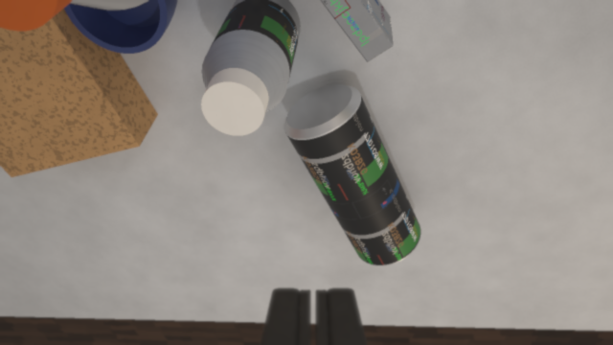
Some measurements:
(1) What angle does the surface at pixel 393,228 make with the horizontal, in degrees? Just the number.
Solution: 33
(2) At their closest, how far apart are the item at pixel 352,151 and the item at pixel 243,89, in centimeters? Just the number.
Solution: 3
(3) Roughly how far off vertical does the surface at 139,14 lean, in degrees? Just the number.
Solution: 90
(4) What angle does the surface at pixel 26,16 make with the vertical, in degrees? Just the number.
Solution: 90
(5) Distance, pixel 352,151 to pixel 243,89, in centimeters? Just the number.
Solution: 10
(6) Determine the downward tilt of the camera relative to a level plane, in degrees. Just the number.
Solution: 49
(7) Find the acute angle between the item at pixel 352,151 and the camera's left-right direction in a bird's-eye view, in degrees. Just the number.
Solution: 65
